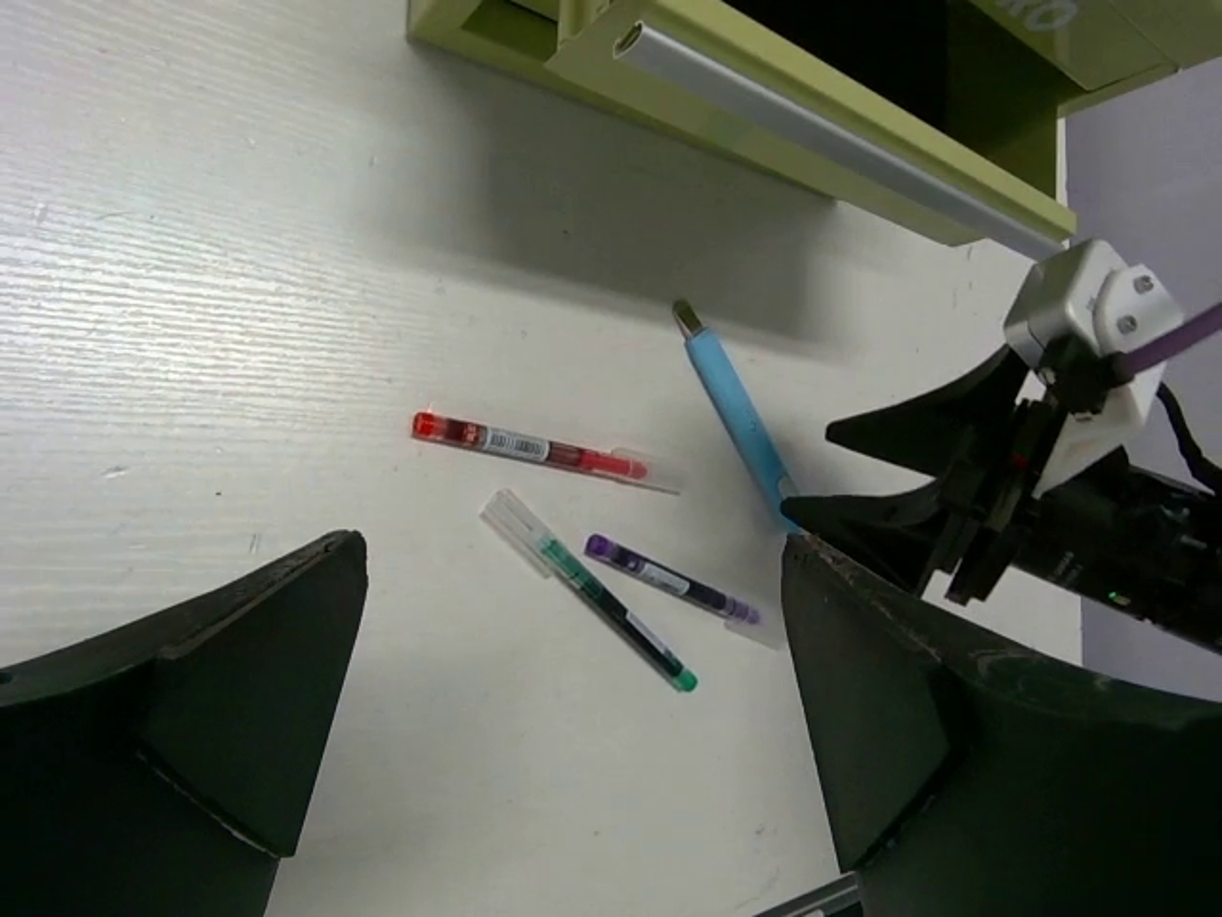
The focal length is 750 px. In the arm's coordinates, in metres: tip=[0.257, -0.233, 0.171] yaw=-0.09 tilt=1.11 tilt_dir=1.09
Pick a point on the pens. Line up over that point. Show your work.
Pens: pixel (602, 602)
Going straight down, the gripper lands at: (322, 541)
Offset right in the picture: about 0.122 m
Offset up in the picture: about -0.028 m
Picture right, in the arm's axes = (cos(yaw), sin(yaw)) = (cos(-0.09), sin(-0.09)) = (0.996, -0.090)
Picture up, in the arm's axes = (-sin(yaw), cos(yaw)) = (0.090, 0.996)
Move = offset right * picture right + offset up * picture up = 0.122 * (0.996, -0.090) + (-0.028) * (0.090, 0.996) = (0.119, -0.039) m
Target = tip + move = (0.257, -0.233) + (0.119, -0.039) = (0.376, -0.272) m
Length of the move = sqrt(0.119^2 + (-0.039)^2) = 0.125 m
Lined up before moving (within 0.02 m)? 0.125 >= 0.02, so no
